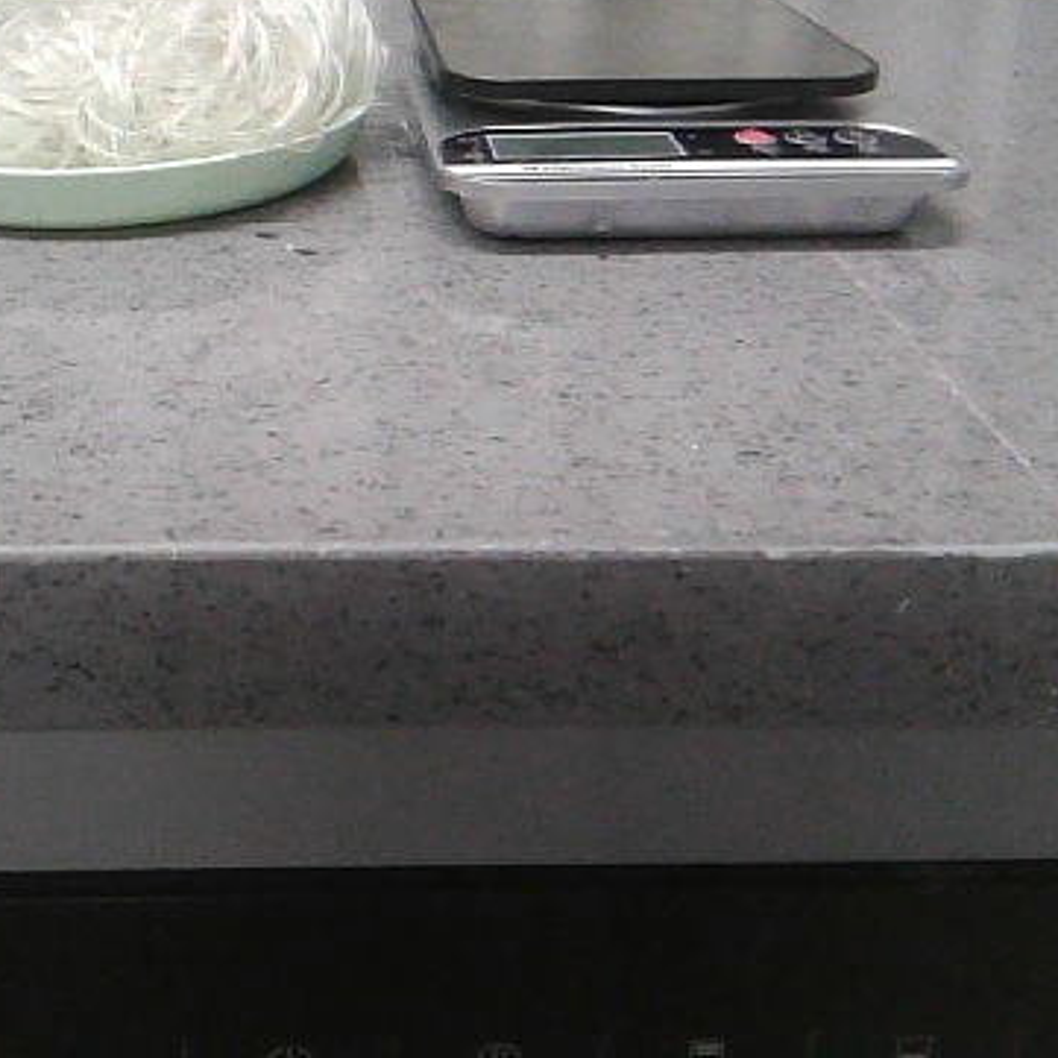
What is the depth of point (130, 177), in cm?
39.7
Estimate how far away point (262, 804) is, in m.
0.303
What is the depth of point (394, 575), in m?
0.261
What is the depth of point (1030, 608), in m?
0.264
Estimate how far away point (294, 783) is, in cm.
30.2
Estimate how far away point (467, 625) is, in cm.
26.5
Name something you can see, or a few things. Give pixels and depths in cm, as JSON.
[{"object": "white vermicelli noodle bundle", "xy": [186, 16], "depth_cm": 41.3}, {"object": "silver black kitchen scale", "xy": [546, 112], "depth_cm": 44.4}]
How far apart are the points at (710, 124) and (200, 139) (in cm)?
15.5
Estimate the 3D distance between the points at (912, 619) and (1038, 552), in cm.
2.5
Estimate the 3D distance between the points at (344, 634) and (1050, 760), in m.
0.157
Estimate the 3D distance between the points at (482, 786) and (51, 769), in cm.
9.0
